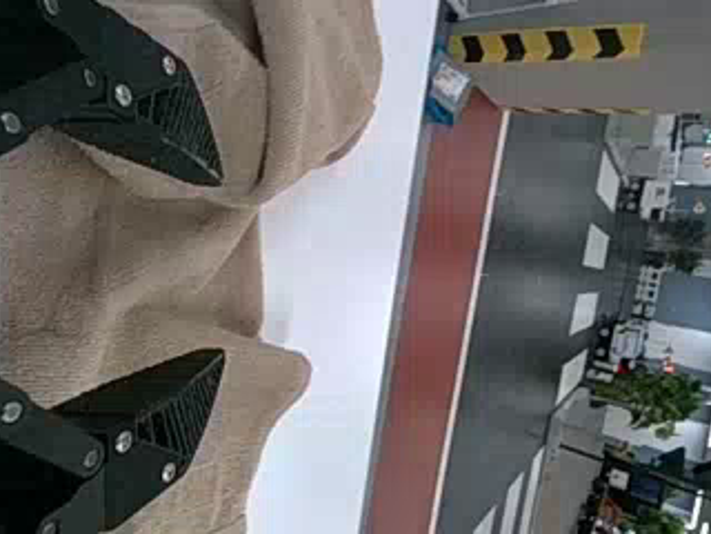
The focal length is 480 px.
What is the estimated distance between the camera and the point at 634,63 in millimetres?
1803

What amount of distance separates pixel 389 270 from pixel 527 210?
3453 mm

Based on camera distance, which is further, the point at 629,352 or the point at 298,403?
the point at 629,352

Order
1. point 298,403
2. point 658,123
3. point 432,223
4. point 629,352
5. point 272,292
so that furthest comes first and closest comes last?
point 629,352 → point 658,123 → point 432,223 → point 298,403 → point 272,292

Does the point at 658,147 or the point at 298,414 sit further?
the point at 658,147

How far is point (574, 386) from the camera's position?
6.862 metres

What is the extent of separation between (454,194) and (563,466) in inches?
230.06

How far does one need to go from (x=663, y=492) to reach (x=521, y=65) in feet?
35.091

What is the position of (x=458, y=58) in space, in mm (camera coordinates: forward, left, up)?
(2132, -467, 938)

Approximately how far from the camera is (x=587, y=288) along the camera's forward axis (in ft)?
20.989

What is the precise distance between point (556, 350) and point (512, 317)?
6.647ft

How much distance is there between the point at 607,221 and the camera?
22.525ft

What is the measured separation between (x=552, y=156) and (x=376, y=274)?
394.7 cm

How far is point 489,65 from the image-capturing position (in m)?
2.115

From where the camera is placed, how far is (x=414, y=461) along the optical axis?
2.868 metres

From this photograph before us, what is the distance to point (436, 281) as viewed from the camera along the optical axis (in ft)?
8.609

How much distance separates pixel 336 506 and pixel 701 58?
6.594ft

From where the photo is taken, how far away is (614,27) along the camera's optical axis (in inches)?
67.46

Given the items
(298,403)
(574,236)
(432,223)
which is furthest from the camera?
(574,236)

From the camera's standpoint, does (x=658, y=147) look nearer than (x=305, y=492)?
No

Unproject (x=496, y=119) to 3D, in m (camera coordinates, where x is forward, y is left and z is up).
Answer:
(2.874, -0.863, 0.903)

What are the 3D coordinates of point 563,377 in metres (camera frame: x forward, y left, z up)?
(6.082, -2.717, -1.440)

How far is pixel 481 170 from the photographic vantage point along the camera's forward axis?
2.825 m
